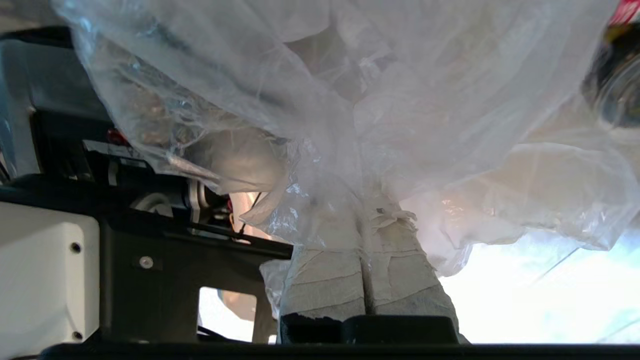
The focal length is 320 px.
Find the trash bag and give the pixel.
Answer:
[350, 100]

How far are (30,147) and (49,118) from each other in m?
0.058

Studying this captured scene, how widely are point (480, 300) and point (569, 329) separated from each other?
28.8 cm

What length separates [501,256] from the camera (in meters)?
0.795

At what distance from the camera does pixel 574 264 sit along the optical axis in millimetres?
793

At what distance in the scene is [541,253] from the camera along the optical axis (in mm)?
786

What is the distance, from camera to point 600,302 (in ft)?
2.771

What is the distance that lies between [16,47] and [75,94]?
7.8cm

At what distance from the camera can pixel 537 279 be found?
830mm

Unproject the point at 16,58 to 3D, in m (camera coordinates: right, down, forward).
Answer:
(-0.400, -0.159, 0.420)

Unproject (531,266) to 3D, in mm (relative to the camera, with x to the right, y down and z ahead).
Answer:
(529, 217, 809)

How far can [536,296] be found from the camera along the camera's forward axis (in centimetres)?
85.7

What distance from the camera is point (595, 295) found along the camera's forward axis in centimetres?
83.8

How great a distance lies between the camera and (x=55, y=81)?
43.5 centimetres
